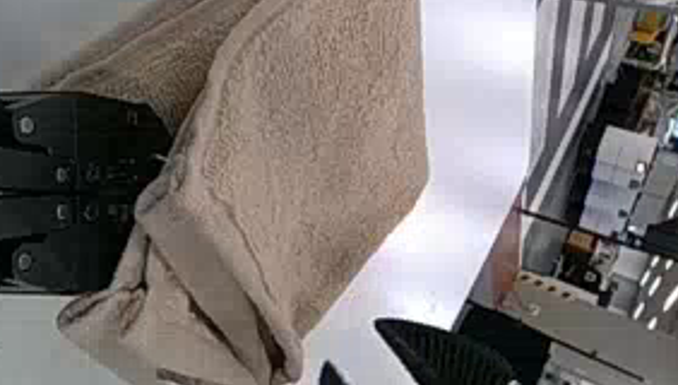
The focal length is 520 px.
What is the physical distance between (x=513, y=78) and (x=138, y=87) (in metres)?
0.526

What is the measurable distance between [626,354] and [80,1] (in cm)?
630.7

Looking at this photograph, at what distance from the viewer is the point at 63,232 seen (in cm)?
13.7

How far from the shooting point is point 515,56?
0.585 metres

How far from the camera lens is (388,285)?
48.7 cm

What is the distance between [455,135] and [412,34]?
0.865 ft

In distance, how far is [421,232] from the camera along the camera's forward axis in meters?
0.516

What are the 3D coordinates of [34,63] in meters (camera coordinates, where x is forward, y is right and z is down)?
(0.160, -0.092, -0.039)

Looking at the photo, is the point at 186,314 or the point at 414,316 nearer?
the point at 186,314

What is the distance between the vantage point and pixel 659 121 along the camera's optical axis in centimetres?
793.5

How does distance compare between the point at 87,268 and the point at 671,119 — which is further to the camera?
the point at 671,119

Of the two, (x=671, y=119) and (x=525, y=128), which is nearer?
(x=525, y=128)

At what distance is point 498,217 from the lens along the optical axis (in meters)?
0.799

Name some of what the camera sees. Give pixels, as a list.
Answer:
- towel [330,133]

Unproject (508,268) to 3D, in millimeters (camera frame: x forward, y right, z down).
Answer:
(5891, 1945, 868)

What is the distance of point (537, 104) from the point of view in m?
4.477

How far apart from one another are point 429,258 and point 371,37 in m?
0.378

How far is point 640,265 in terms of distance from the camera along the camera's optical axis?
7649 mm
